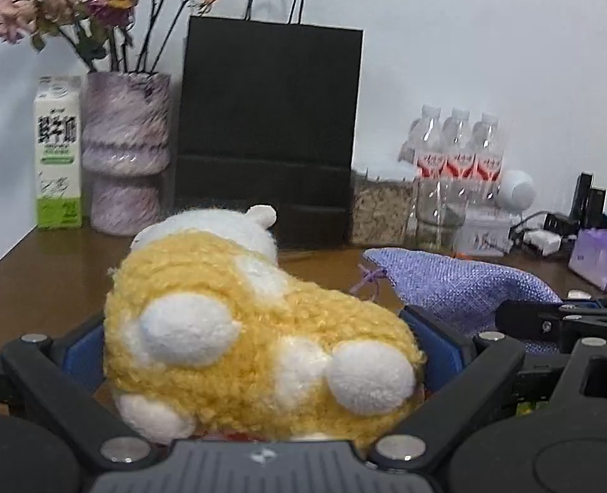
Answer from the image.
What's farther from the viewpoint: the spot at pixel (487, 55) or the spot at pixel (248, 377)? The spot at pixel (487, 55) lies farther out.
Need to know how much deeper the spot at pixel (551, 186) is than the spot at pixel (495, 246). [m] Around 0.14 m, I think.
Tell me how far into the scene the spot at pixel (87, 173) sits, measured from the camera. [m] 0.69 m from the camera.
Is the spot at pixel (219, 344) nearer to the camera than the spot at pixel (33, 2), or the other way round? The spot at pixel (219, 344) is closer to the camera.
